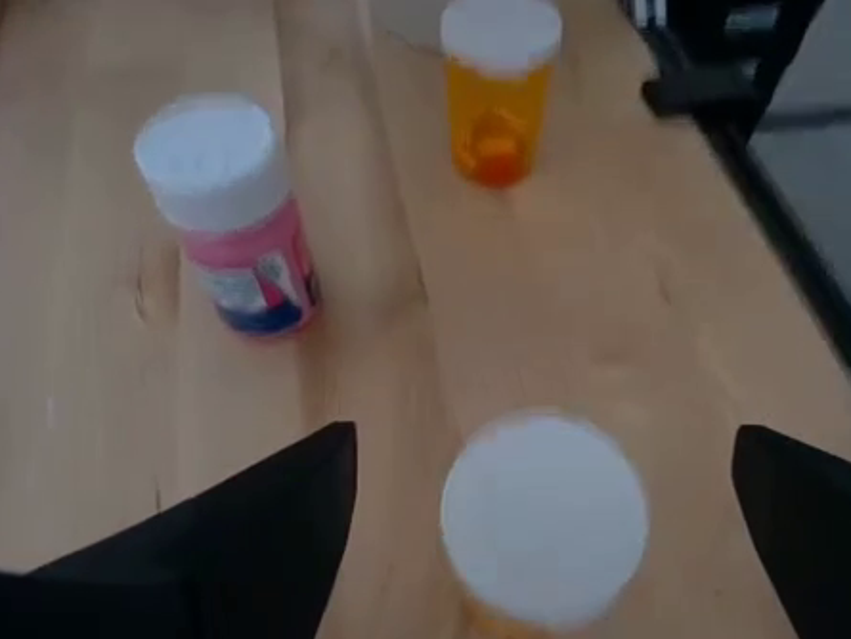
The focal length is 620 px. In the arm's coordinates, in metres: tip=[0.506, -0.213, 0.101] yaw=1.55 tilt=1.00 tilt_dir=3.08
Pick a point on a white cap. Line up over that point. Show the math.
White cap: pixel (545, 523)
Spot straight below the gripper: (542, 517)
Offset right in the picture ≈ 0.000 m
Offset up in the picture ≈ -0.001 m
Picture right, in the arm's axes = (cos(yaw), sin(yaw)) = (cos(1.55), sin(1.55)) = (0.021, 1.000)
Picture up, in the arm's axes = (-sin(yaw), cos(yaw)) = (-1.000, 0.021)
Move = offset right × picture right + offset up × picture up = 0.000 × (0.021, 1.000) + (-0.001) × (-1.000, 0.021) = (0.001, 0.000) m
Target = tip + move = (0.506, -0.213) + (0.001, 0.000) = (0.507, -0.213) m
Distance to move = √(0.001² + 0.000²) = 0.001 m
Lined up to begin with (within 0.02 m)? 0.001 < 0.02, so yes
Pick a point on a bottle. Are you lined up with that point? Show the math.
Bottle: pixel (211, 155)
Spot straight below the gripper: (542, 517)
Offset right in the picture ≈ -0.089 m
Offset up in the picture ≈ 0.093 m
Picture right, in the arm's axes = (cos(yaw), sin(yaw)) = (cos(1.55), sin(1.55)) = (0.021, 1.000)
Picture up, in the arm's axes = (-sin(yaw), cos(yaw)) = (-1.000, 0.021)
Move = offset right × picture right + offset up × picture up = -0.089 × (0.021, 1.000) + 0.093 × (-1.000, 0.021) = (-0.095, -0.087) m
Target = tip + move = (0.506, -0.213) + (-0.095, -0.087) = (0.411, -0.300) m
Distance to move = √((-0.095)² + (-0.087)²) = 0.129 m
Lined up (within 0.02 m)? 0.129 ≥ 0.02, so no
